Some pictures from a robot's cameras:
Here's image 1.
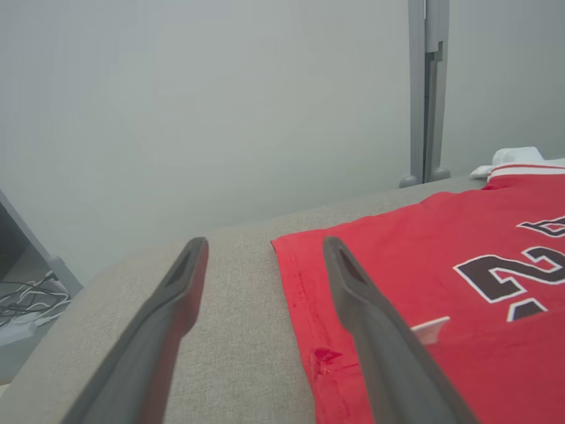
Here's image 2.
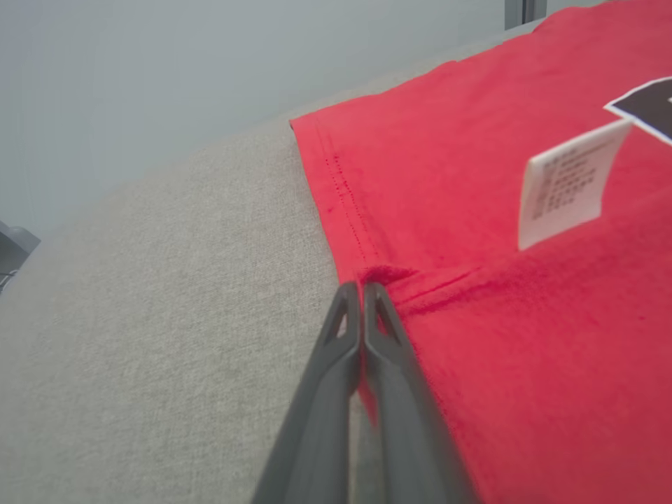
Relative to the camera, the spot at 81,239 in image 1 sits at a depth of 0.73 meters.
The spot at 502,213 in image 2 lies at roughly 0.12 meters from the camera.
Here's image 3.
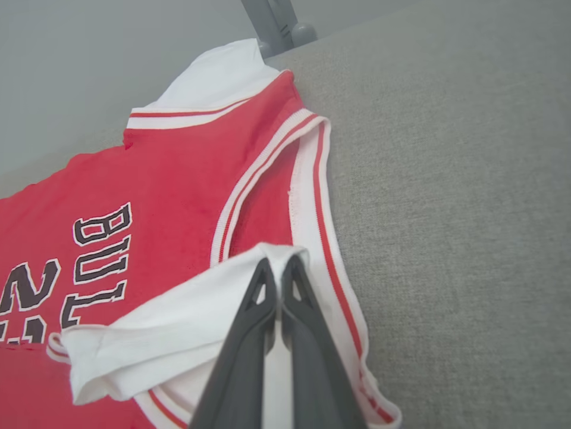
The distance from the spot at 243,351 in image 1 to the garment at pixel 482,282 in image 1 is 0.19 meters.
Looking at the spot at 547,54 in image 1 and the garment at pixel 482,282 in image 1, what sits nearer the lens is the garment at pixel 482,282 in image 1.
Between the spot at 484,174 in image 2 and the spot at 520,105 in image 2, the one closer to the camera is the spot at 484,174 in image 2.
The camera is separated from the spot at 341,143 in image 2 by 0.19 meters.
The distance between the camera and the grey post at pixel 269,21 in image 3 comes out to 0.49 meters.
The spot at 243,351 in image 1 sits 0.21 meters from the camera.
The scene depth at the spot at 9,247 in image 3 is 0.26 meters.
